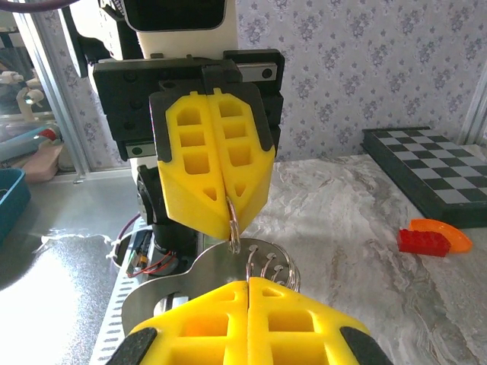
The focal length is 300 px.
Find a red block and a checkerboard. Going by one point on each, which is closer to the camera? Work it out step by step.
Red block: at (431, 243), depth ≈ 44.7 cm
Checkerboard: at (442, 178), depth ≈ 55.9 cm
Comparison: 44.7 < 55.9
Closer: red block
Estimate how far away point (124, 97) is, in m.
0.150
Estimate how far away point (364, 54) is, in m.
0.679
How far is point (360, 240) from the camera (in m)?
0.488
